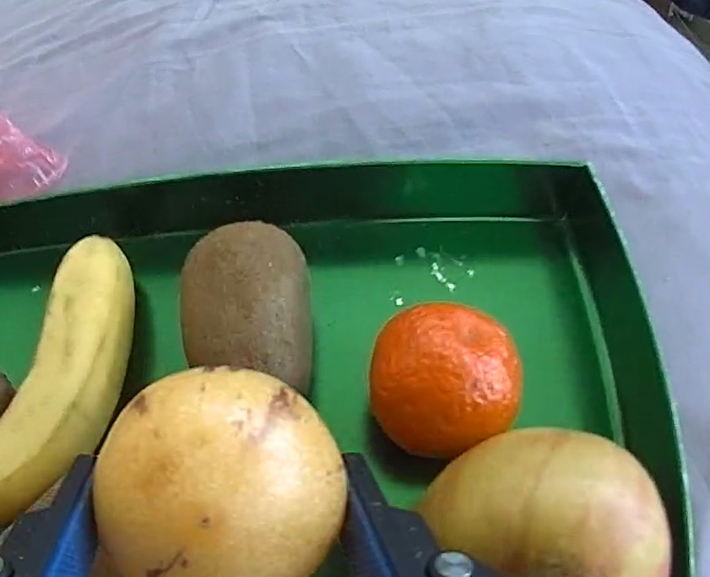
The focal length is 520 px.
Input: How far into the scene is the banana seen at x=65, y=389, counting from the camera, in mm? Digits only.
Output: 143
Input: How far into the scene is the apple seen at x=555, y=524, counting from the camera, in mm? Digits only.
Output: 90
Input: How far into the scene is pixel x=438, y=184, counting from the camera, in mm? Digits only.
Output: 199
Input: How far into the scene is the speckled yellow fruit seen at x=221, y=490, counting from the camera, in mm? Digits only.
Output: 83
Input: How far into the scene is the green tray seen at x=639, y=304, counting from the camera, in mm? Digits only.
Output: 160
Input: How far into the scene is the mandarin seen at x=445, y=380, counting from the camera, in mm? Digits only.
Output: 136
